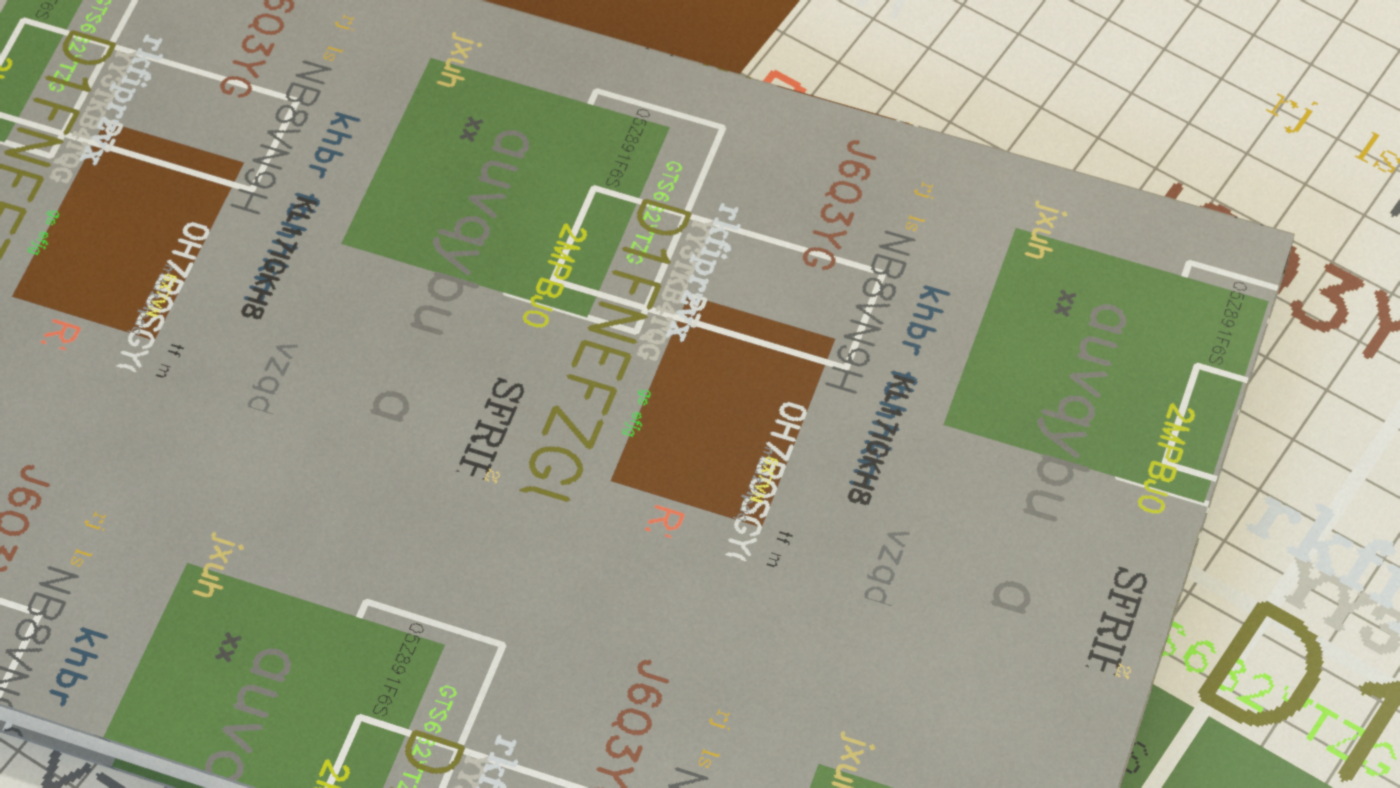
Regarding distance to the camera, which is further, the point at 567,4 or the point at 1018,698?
the point at 567,4

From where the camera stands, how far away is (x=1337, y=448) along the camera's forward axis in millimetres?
588

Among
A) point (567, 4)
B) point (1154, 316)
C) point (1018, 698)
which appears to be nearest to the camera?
point (1018, 698)

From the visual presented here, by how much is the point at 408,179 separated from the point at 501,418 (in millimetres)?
48

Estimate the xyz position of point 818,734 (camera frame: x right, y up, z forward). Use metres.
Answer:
(0.018, -0.051, 0.549)

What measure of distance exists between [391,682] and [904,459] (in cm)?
8.7

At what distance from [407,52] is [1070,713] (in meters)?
0.160

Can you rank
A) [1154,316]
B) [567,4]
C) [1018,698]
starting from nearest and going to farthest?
1. [1018,698]
2. [1154,316]
3. [567,4]

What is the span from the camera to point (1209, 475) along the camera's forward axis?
573 mm

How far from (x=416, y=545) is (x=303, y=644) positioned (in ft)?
0.077

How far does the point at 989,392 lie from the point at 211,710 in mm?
131

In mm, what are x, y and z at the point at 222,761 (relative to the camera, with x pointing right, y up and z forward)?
(-71, -54, 546)

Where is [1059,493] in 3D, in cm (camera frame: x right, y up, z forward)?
(5.6, -1.5, 57.1)

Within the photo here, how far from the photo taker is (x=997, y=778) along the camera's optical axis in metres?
0.546

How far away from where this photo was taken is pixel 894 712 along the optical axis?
0.551 m

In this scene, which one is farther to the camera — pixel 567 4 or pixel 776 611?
pixel 567 4

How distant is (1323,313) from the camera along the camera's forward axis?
0.602 m

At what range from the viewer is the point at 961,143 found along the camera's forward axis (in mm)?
605

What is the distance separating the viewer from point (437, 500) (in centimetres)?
57.0

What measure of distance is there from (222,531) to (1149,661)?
142 millimetres

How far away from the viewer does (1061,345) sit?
58.5cm

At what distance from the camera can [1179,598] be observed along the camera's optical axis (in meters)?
0.573

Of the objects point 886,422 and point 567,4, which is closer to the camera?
point 886,422
